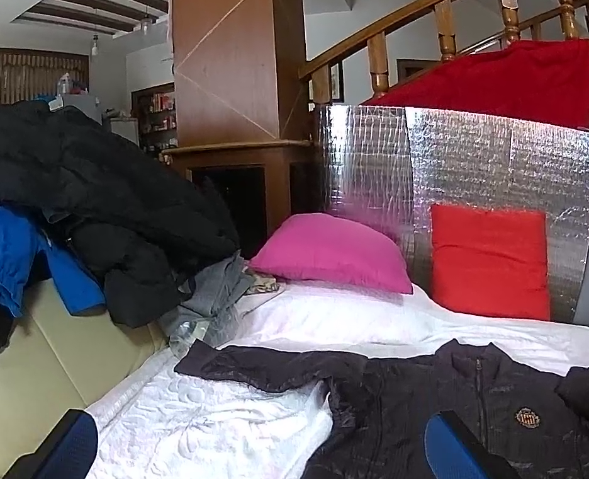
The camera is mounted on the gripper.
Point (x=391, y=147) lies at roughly 1.30 metres from the camera.
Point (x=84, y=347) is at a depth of 0.65 metres.
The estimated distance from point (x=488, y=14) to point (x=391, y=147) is 3.90 metres.
